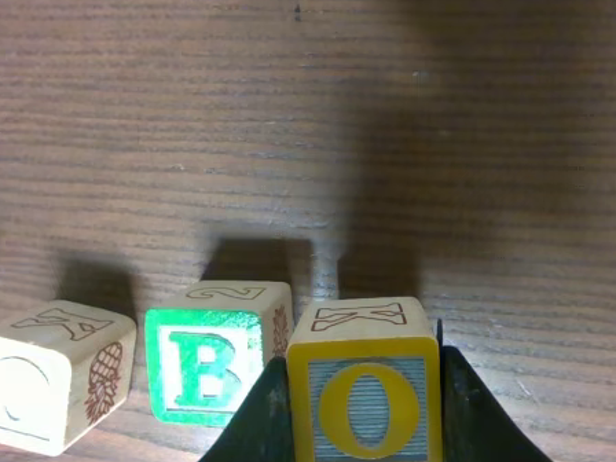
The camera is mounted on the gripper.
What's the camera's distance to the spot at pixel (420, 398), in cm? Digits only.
8.3
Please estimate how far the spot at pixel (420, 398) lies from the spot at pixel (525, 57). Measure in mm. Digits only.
93
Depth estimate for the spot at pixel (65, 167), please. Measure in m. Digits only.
0.148
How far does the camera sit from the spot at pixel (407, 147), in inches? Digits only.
4.9
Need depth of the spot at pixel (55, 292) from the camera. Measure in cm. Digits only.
15.4
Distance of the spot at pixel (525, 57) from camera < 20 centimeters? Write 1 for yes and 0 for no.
1
